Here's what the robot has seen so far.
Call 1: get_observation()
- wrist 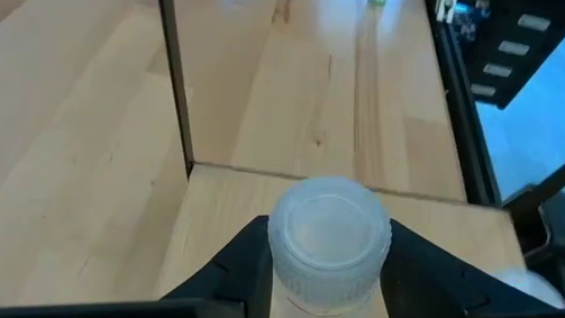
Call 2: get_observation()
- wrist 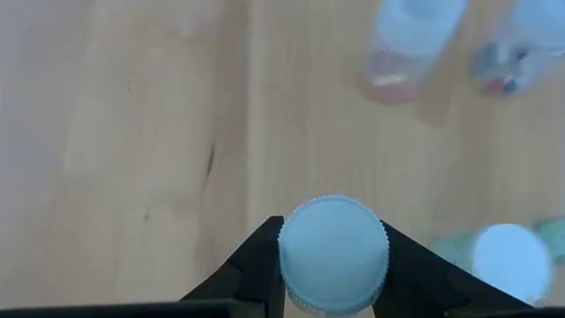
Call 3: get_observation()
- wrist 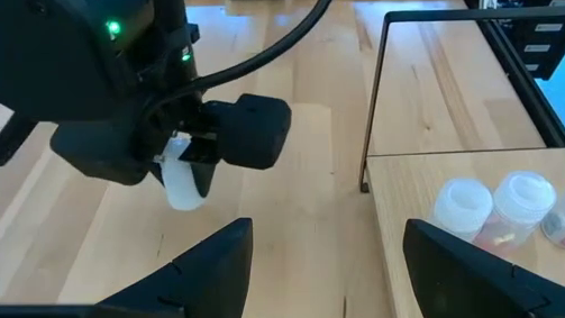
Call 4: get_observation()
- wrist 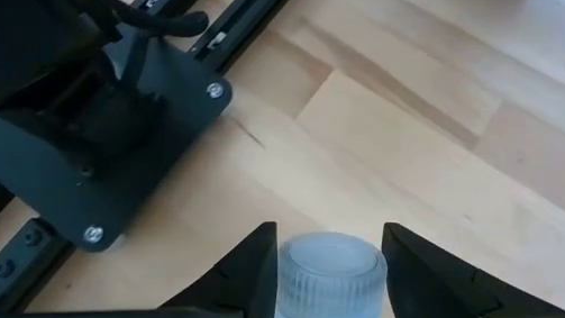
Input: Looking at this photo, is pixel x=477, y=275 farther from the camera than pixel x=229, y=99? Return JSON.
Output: {"answer": false}
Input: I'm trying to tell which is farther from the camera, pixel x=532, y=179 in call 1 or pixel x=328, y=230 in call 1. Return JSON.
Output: {"answer": "pixel x=532, y=179 in call 1"}
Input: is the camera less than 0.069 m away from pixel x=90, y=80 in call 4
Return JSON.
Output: {"answer": false}
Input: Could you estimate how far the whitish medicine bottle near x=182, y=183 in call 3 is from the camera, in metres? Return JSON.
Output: {"answer_m": 0.316}
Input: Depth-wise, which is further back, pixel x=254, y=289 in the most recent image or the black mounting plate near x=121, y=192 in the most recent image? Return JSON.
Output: {"answer": "black mounting plate near x=121, y=192 in the most recent image"}
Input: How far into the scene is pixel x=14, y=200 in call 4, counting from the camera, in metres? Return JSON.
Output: {"answer_m": 0.227}
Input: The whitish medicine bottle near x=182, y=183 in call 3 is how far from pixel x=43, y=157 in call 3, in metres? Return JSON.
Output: {"answer_m": 0.215}
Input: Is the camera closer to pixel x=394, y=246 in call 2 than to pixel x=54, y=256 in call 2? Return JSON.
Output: {"answer": true}
